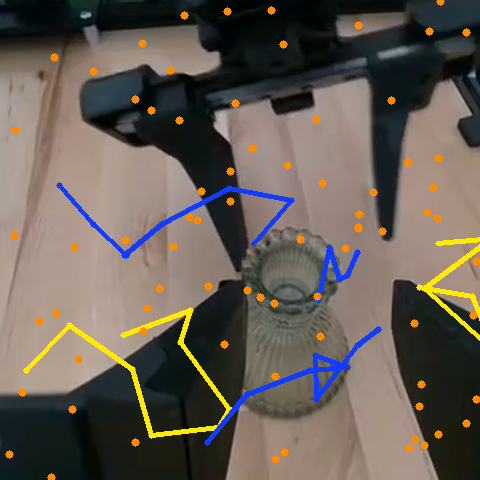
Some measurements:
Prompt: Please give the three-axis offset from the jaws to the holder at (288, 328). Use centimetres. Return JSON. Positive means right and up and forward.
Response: {"right_cm": -0.7, "up_cm": -5.7, "forward_cm": 8.0}

